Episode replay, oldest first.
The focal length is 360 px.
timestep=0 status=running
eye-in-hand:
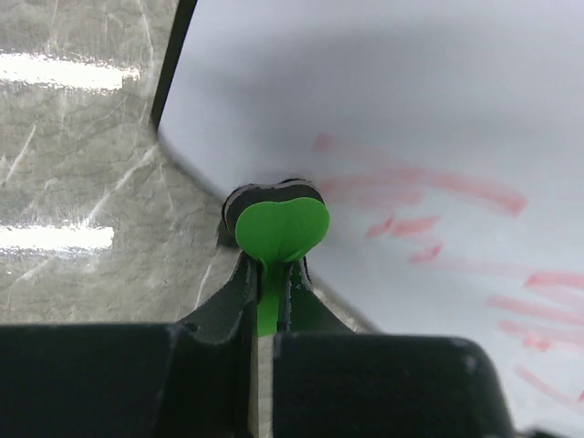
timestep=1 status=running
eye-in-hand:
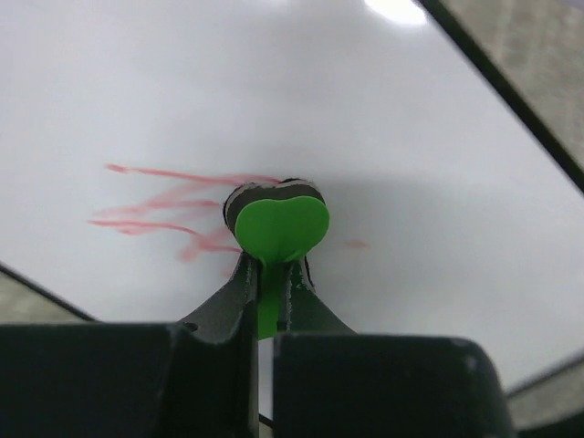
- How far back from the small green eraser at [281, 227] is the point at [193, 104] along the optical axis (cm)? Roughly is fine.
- 5cm
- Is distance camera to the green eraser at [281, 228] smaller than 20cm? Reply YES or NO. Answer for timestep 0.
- YES
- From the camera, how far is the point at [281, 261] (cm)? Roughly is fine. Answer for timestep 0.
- 13cm
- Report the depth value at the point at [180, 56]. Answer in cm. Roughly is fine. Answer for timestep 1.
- 17cm
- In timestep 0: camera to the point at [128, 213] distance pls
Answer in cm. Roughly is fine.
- 21cm
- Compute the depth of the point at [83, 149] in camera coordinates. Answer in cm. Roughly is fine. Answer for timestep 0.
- 19cm
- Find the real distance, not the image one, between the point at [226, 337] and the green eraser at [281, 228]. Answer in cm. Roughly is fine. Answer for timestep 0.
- 6cm
